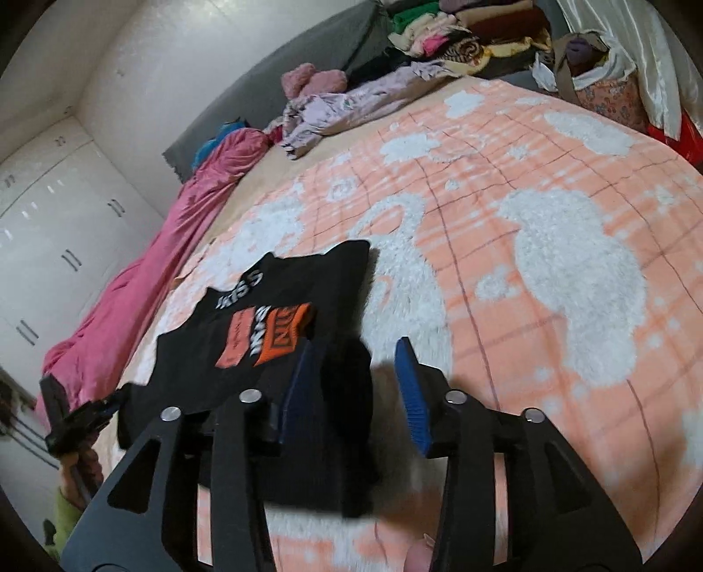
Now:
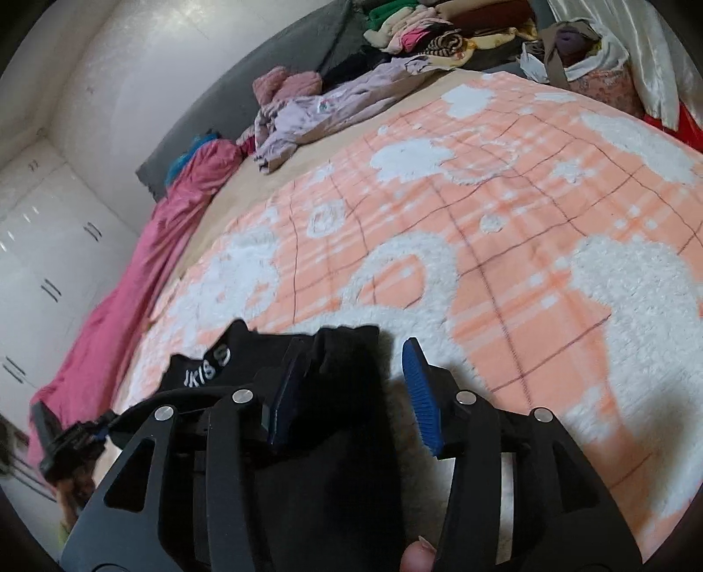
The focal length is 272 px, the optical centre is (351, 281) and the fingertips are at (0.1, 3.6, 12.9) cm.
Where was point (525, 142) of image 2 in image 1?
[493, 135]
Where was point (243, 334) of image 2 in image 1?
[273, 261]
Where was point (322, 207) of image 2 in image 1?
[340, 181]
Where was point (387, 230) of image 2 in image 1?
[384, 193]
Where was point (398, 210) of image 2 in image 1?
[394, 181]
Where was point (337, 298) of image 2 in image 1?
[345, 234]
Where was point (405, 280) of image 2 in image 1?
[391, 219]
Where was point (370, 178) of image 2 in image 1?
[378, 161]
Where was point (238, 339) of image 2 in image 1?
[268, 266]
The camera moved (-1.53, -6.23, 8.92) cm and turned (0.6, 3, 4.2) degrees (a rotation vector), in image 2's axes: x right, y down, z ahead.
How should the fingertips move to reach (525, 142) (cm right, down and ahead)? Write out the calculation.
Match in image 1: (493, 135)
Lens distortion: too large to triangulate
Depth ≈ 19.8 cm
Right of the camera ≈ 16.9 cm
Down from the camera ≈ -13.4 cm
From the fingertips = (right, down, depth) - fingertips = (16.9, -13.4, 19.8) - (0.1, 3.6, 12.9) = (16.8, -17.0, 6.9) cm
If I closed now, would that point be between the fingertips? no
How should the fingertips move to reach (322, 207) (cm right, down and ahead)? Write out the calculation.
Match in image 1: (340, 181)
Lens distortion: too large to triangulate
Depth ≈ 33.9 cm
Right of the camera ≈ -3.7 cm
Down from the camera ≈ -9.5 cm
From the fingertips = (right, down, depth) - fingertips = (-3.7, -9.5, 33.9) - (0.1, 3.6, 12.9) = (-3.8, -13.1, 21.0) cm
If I closed now, would that point be between the fingertips? no
